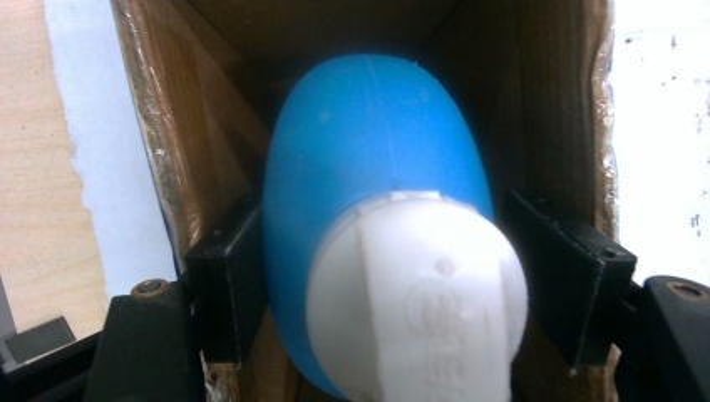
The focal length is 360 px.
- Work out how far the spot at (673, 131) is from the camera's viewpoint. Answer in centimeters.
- 24.9 centimeters
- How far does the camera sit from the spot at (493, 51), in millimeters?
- 116 millimeters
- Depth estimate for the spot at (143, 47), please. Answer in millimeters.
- 72 millimeters
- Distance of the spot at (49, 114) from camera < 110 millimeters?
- no
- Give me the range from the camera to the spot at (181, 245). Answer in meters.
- 0.068 meters
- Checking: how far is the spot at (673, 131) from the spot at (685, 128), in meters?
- 0.008 meters
